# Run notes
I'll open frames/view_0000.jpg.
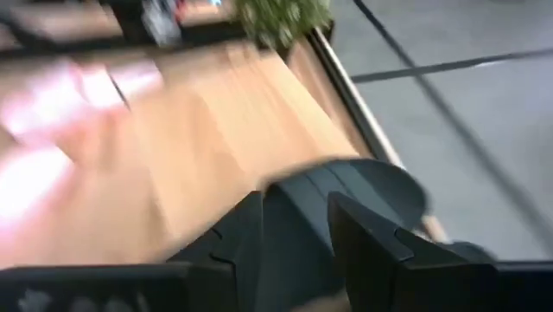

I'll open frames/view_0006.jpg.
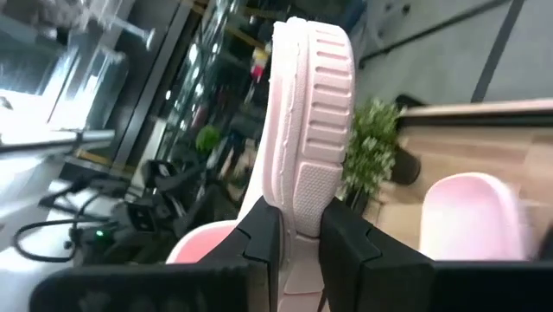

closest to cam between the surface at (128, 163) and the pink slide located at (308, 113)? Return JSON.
{"value": "pink slide located at (308, 113)"}
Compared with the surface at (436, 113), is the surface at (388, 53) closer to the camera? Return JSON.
{"value": false}
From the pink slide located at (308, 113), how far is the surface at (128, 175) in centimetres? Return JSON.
{"value_cm": 514.9}
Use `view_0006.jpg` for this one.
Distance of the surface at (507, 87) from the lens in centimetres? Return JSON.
{"value_cm": 135.8}
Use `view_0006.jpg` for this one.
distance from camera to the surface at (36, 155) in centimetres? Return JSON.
{"value_cm": 223.2}
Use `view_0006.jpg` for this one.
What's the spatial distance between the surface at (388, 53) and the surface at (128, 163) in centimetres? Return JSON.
{"value_cm": 415.0}
